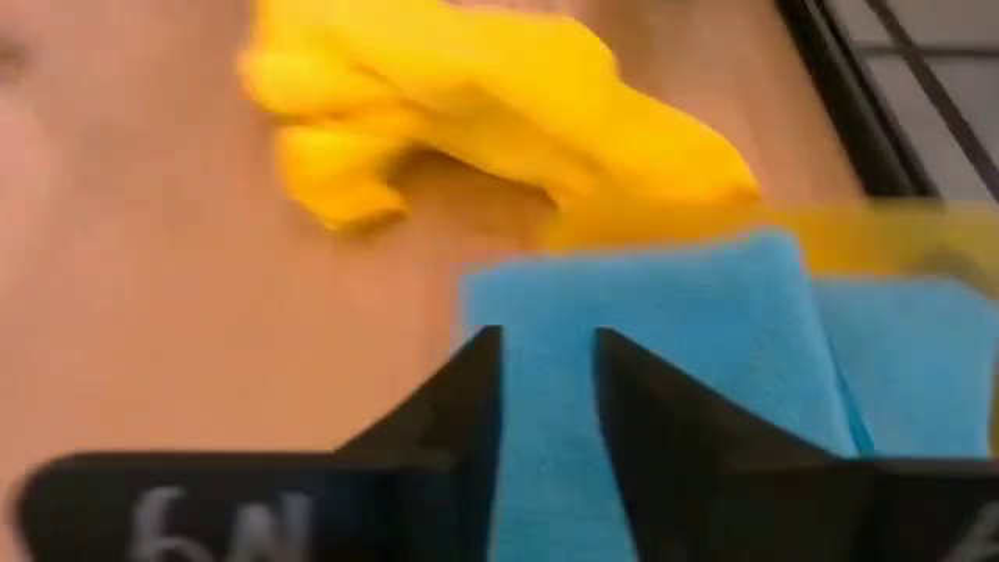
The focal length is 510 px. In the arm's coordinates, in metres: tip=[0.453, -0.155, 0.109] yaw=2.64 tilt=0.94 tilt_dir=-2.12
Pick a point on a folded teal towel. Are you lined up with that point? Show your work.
Folded teal towel: at (671, 313)
Going straight down, the gripper lands at: (506, 480)
Gap right in the picture ≈ 0.040 m
Gap up in the picture ≈ 0.030 m
Picture right, in the arm's axes = (cos(yaw), sin(yaw)) = (cos(2.64), sin(2.64)) = (-0.877, 0.481)
Picture up, in the arm's axes = (-sin(yaw), cos(yaw)) = (-0.481, -0.877)
Move = gap right * picture right + gap up * picture up = 0.040 * (-0.877, 0.481) + 0.030 * (-0.481, -0.877) = (-0.050, -0.007) m
New position = tip + move = (0.453, -0.155) + (-0.050, -0.007) = (0.403, -0.162) m
Length of the move = sqrt((-0.050)^2 + (-0.007)^2) = 0.050 m
Lined up (within 0.02 m)? 0.050 >= 0.02, so no
